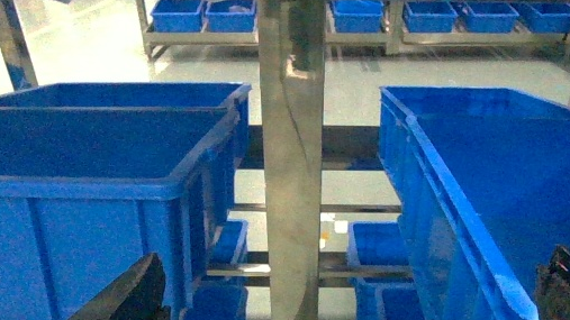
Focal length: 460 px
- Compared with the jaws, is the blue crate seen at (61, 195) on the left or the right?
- From what I can see, left.
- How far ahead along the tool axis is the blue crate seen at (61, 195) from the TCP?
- I'd say 260 mm.
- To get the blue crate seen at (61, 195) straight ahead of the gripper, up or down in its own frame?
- The gripper should go down.
